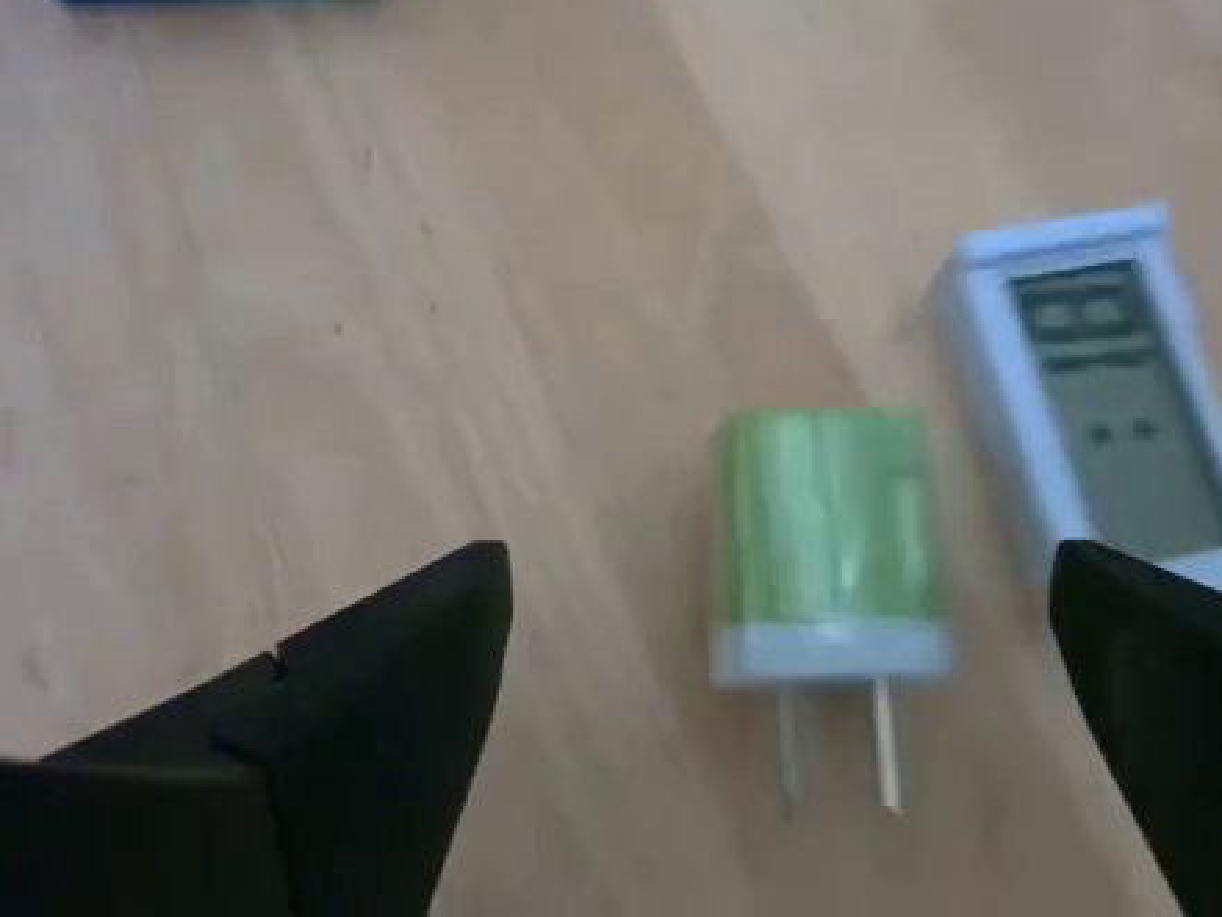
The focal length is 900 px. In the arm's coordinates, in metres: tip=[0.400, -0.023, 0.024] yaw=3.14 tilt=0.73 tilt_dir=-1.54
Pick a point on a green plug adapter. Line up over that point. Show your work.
Green plug adapter: at (827, 549)
Where the gripper would land: (777, 575)
Error right in the image ≈ 0.006 m
Error up in the image ≈ 0.003 m
Image right, in the arm's axes = (cos(yaw), sin(yaw)) = (cos(3.14), sin(3.14)) = (-1.000, 0.002)
Image up, in the arm's axes = (-sin(yaw), cos(yaw)) = (-0.002, -1.000)
Move = error right · image right + error up · image up = 0.006 · (-1.000, 0.002) + 0.003 · (-0.002, -1.000) = (-0.006, -0.003) m
New position = tip + move = (0.400, -0.023) + (-0.006, -0.003) = (0.394, -0.026) m
Distance to move = √((-0.006)² + (-0.003)²) = 0.007 m
Already lined up (within 0.02 m)? 0.007 < 0.02, so yes
